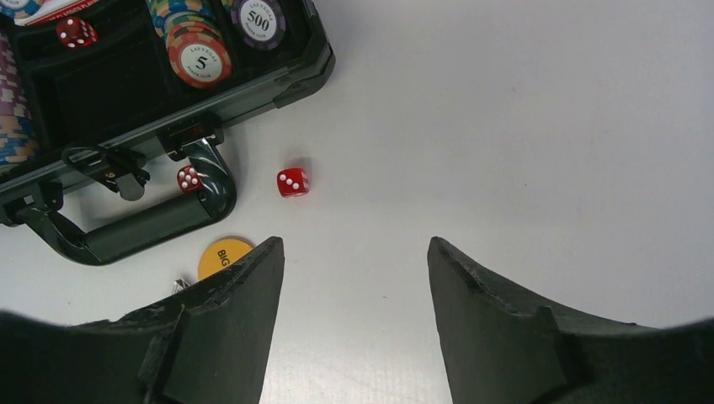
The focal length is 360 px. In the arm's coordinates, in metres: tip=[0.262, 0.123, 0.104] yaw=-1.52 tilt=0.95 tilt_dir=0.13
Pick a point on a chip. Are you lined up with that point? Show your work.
Chip: at (256, 16)
Where the gripper would land if it went straight down: (373, 233)
Offset right in the picture ≈ -0.078 m
Offset up in the picture ≈ 0.145 m
Picture right, in the arm's axes = (cos(yaw), sin(yaw)) = (cos(-1.52), sin(-1.52)) = (0.051, -0.999)
Picture up, in the arm's axes = (-sin(yaw), cos(yaw)) = (0.999, 0.051)
Move = offset right × picture right + offset up × picture up = -0.078 × (0.051, -0.999) + 0.145 × (0.999, 0.051) = (0.141, 0.085) m
Goal = tip + move = (0.262, 0.123) + (0.141, 0.085) = (0.403, 0.208) m
Length of the move = √(0.141² + 0.085²) = 0.165 m
Lined up (within 0.02 m)? 0.165 ≥ 0.02, so no
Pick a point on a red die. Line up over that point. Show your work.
Red die: at (293, 185)
Where the gripper would land if it went straight down: (373, 233)
Offset right in the picture ≈ -0.052 m
Offset up in the picture ≈ 0.032 m
Picture right, in the arm's axes = (cos(yaw), sin(yaw)) = (cos(-1.52), sin(-1.52)) = (0.051, -0.999)
Picture up, in the arm's axes = (-sin(yaw), cos(yaw)) = (0.999, 0.051)
Move = offset right × picture right + offset up × picture up = -0.052 × (0.051, -0.999) + 0.032 × (0.999, 0.051) = (0.029, 0.054) m
Goal = tip + move = (0.262, 0.123) + (0.029, 0.054) = (0.291, 0.177) m
Length of the move = √(0.029² + 0.054²) = 0.061 m
Lined up to begin with (within 0.02 m)? 0.061 ≥ 0.02, so no
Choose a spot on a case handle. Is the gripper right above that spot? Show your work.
Case handle: at (98, 247)
Where the gripper would land if it went straight down: (373, 233)
Offset right in the picture ≈ -0.190 m
Offset up in the picture ≈ -0.011 m
Picture right, in the arm's axes = (cos(yaw), sin(yaw)) = (cos(-1.52), sin(-1.52)) = (0.051, -0.999)
Picture up, in the arm's axes = (-sin(yaw), cos(yaw)) = (0.999, 0.051)
Move = offset right × picture right + offset up × picture up = -0.190 × (0.051, -0.999) + (-0.011) × (0.999, 0.051) = (-0.021, 0.189) m
Goal = tip + move = (0.262, 0.123) + (-0.021, 0.189) = (0.241, 0.312) m
Length of the move = √((-0.021)² + 0.189²) = 0.190 m
Lined up (within 0.02 m)? 0.190 ≥ 0.02, so no
